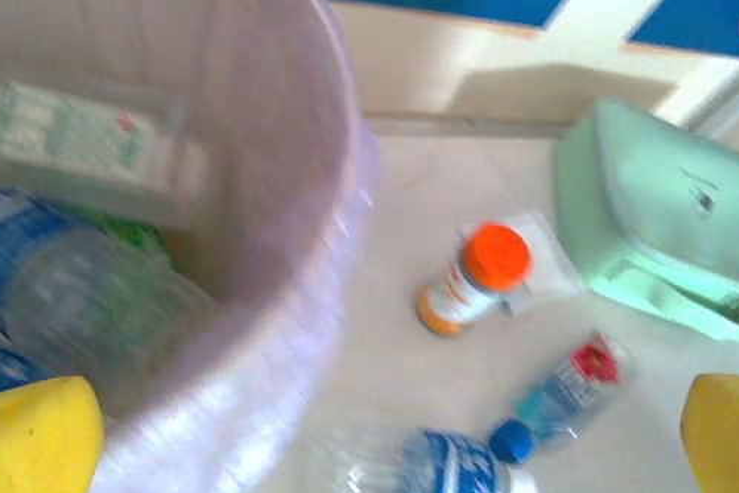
To hold on to the orange-capped jar @ (490, 265) for as long as possible while panning, which way should the camera go, left or right?
A) left B) right
B
Would panning the wrist camera slightly right bring the orange-capped jar @ (490, 265) nearer the image centre?
A) no B) yes
B
